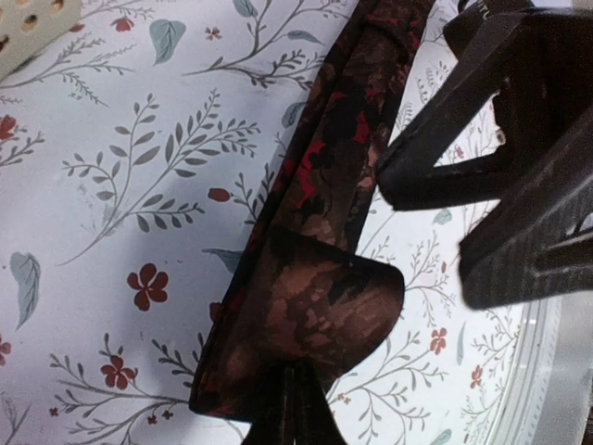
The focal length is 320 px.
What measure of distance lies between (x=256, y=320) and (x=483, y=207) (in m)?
0.24

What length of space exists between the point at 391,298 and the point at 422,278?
111 millimetres

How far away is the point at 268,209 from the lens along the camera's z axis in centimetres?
13.8

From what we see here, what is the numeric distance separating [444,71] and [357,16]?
116mm

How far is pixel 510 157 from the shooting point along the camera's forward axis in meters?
0.09

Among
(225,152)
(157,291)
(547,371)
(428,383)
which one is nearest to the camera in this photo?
(157,291)

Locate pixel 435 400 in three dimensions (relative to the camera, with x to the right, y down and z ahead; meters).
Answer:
(0.090, 0.116, 0.165)

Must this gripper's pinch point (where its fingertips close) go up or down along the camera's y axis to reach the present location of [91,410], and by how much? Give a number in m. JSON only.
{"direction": "down", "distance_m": 0.020}

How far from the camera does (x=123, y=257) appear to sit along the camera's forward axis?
4.21 inches

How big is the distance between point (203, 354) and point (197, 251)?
0.134 ft

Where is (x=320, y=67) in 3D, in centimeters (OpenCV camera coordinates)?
(1.6, -9.3, 17.9)

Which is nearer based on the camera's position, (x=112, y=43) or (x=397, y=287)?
(x=397, y=287)

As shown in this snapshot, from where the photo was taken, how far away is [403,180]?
0.283ft

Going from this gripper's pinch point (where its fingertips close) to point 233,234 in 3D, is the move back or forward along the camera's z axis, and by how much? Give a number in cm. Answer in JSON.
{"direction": "forward", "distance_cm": 3.7}

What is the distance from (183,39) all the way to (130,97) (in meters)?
0.05

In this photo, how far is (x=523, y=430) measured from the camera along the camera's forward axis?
21.5 centimetres

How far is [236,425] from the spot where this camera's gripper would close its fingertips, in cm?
4.5

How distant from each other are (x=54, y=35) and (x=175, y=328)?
143mm

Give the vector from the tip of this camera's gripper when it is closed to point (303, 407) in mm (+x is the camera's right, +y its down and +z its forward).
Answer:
(2, -5, -25)

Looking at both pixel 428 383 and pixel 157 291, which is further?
pixel 428 383

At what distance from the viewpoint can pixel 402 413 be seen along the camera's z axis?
0.493 feet

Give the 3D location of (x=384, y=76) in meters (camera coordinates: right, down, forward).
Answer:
(0.060, -0.093, 0.188)

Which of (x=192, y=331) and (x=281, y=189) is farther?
(x=281, y=189)

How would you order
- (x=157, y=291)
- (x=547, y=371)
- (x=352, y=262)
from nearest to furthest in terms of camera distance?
(x=352, y=262), (x=157, y=291), (x=547, y=371)

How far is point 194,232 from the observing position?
123mm

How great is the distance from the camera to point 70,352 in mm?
88

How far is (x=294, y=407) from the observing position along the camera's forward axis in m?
0.07
